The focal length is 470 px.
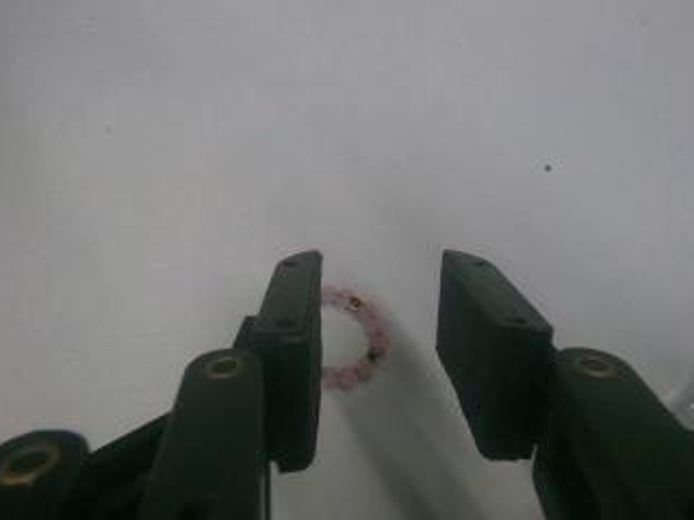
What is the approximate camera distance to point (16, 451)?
5.5 cm

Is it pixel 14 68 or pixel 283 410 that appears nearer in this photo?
pixel 283 410

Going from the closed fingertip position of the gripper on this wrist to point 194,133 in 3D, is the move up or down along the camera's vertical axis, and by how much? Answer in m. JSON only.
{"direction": "up", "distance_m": 0.049}

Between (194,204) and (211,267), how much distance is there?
0.075 ft

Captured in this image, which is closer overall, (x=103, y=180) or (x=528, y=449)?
(x=528, y=449)

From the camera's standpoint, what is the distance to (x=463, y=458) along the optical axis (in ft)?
0.367

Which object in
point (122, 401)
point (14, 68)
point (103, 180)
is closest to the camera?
point (122, 401)

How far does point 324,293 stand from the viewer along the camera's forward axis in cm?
13.1

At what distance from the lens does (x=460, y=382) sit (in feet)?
0.276

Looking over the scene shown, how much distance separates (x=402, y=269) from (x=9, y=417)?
0.361 feet

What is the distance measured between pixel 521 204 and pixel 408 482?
0.084 metres

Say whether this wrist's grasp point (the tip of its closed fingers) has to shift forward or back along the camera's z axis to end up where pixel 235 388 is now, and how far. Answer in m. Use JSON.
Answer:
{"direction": "back", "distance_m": 0.048}

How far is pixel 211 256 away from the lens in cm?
13.6

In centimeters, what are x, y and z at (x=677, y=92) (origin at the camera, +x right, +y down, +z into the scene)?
(11.0, -5.6, 16.0)

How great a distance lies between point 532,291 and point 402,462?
0.057m

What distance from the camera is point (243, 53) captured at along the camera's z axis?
0.173 m

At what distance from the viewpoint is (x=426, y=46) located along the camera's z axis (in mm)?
172

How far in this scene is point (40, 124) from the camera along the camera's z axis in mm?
160

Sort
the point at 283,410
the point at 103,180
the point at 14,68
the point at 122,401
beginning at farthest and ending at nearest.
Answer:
the point at 14,68, the point at 103,180, the point at 122,401, the point at 283,410

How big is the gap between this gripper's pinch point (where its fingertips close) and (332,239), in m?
0.030

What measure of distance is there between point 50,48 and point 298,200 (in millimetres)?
122

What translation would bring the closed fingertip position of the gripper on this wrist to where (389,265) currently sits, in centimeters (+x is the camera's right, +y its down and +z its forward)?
(0.7, -0.5, 2.2)

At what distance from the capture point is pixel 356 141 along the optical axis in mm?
154

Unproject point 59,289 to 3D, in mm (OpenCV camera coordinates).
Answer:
(-83, 8, 132)

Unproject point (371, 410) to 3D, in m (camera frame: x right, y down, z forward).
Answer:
(0.006, 0.037, 0.117)

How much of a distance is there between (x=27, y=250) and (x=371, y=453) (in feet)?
0.382
